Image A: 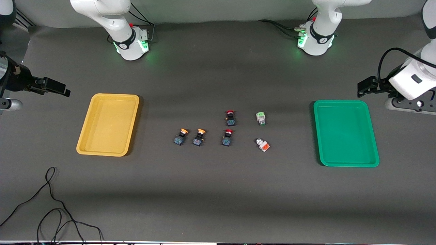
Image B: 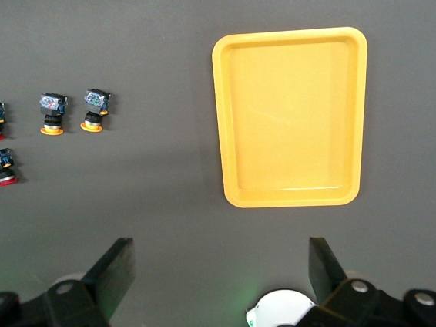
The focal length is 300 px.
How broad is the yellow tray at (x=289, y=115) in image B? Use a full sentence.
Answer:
The yellow tray at (x=289, y=115) in image B measures 0.269 m across.
